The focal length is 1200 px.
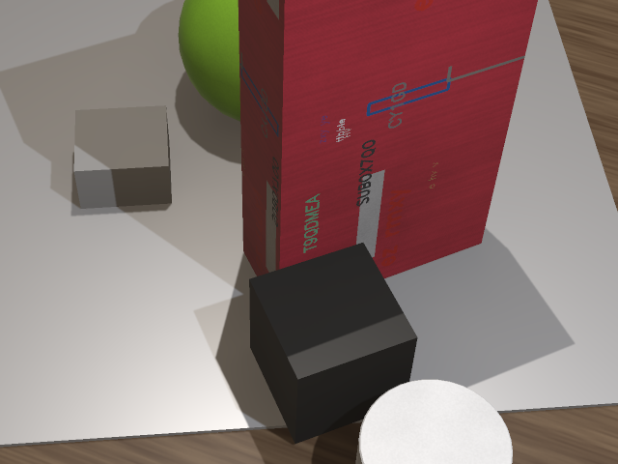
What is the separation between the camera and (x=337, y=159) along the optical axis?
39.0cm

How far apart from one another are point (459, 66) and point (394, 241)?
84mm

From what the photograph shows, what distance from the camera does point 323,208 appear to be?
1.336 feet

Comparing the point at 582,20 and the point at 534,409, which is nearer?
the point at 534,409

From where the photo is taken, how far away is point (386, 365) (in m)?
0.40

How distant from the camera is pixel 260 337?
41.7 cm

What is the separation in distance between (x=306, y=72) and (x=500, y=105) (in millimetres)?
86

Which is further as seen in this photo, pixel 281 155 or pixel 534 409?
pixel 534 409

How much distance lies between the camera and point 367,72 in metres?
0.36

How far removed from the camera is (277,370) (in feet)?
1.33

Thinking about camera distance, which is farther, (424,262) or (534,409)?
(424,262)

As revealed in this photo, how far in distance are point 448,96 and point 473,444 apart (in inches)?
4.43

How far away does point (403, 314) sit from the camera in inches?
15.67

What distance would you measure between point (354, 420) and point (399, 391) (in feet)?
0.10

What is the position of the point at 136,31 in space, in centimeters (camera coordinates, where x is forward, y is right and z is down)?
(54.2, -7.8, -9.1)

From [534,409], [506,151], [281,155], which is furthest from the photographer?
[506,151]

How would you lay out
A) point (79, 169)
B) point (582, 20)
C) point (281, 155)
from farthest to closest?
point (582, 20), point (79, 169), point (281, 155)

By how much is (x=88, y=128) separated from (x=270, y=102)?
129mm

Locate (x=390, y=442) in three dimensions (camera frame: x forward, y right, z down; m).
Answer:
(0.382, 0.026, 0.067)

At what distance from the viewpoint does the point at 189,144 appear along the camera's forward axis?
0.50 meters

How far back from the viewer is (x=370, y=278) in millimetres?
407

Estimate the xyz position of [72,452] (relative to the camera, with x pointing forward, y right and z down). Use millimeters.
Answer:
(412, -81, 76)

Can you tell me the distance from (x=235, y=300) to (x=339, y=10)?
14.8 cm
